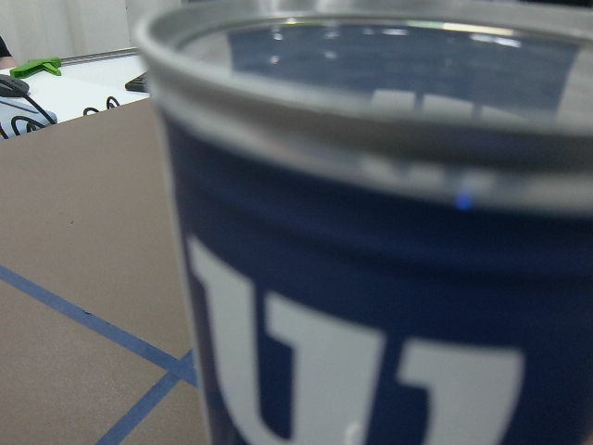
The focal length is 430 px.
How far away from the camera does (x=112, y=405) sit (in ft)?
0.779

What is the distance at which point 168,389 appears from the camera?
249mm

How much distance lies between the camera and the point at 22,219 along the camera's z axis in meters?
0.380

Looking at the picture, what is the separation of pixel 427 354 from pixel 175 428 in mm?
141

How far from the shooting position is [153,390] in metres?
0.247

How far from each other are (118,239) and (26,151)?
224mm

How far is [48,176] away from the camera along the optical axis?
0.447m

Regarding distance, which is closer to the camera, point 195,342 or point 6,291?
point 195,342

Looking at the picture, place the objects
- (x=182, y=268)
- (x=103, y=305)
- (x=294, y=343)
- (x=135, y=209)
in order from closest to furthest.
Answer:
(x=294, y=343)
(x=103, y=305)
(x=182, y=268)
(x=135, y=209)

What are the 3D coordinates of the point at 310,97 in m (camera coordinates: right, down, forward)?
(0.007, -0.061, 0.208)

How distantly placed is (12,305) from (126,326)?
0.271ft

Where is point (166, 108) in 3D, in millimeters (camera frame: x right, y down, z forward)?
(-73, -65, 241)

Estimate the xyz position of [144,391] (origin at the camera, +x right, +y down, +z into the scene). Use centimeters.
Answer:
(-8.8, 9.6, 24.7)

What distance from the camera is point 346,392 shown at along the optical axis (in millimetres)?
174

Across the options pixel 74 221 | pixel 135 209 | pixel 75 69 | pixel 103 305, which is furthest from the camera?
pixel 75 69

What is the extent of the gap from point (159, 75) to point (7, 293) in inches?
7.56

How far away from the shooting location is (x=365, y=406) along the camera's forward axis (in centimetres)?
17.2

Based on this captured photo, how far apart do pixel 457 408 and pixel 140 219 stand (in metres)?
0.314

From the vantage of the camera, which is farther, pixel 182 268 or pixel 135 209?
pixel 135 209

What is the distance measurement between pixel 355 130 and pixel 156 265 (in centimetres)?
21.4

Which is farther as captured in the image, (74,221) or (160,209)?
(160,209)

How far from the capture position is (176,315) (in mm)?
298

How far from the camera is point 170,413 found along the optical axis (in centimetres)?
23.7
